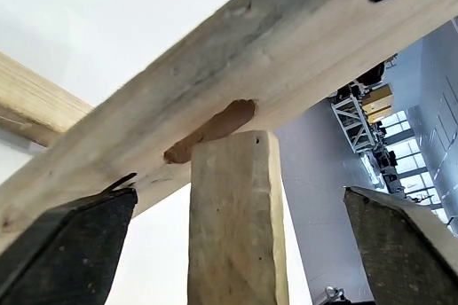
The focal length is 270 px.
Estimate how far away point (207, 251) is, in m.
0.08
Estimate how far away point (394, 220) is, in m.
0.07
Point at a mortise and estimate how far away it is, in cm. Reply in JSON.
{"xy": [238, 113], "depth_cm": 8.7}
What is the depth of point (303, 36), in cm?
6.9
